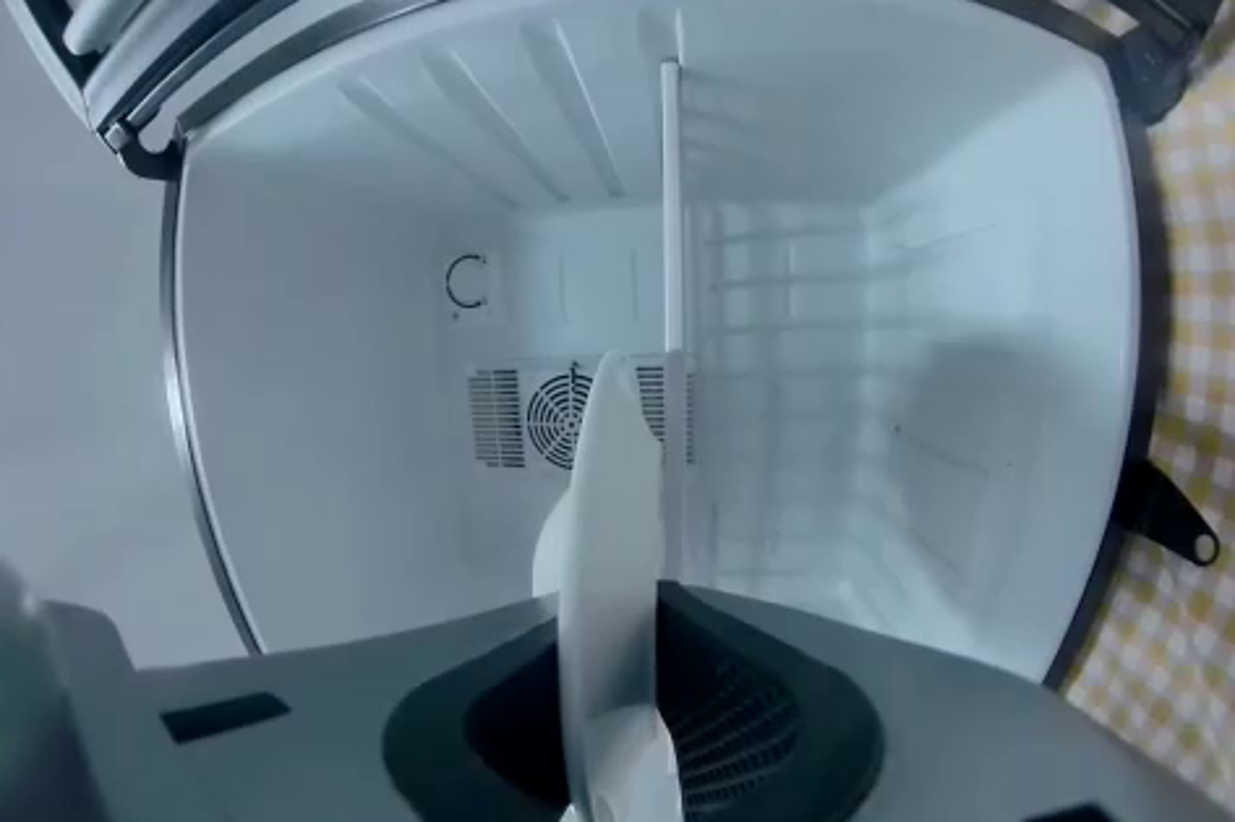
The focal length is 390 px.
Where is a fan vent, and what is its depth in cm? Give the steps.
Location: (497, 424)
Edges: (492, 372), (499, 466)
Span in pixels = √((499 − 492)² + (466 − 372)²) = 94 px
Actual span ≈ 8.2 cm
Depth = focal length × actual span / span in pixels = 390 × 8.2 / 94 = 34.0 cm
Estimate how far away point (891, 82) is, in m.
0.117
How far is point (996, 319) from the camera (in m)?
0.155
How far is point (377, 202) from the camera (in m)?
0.227
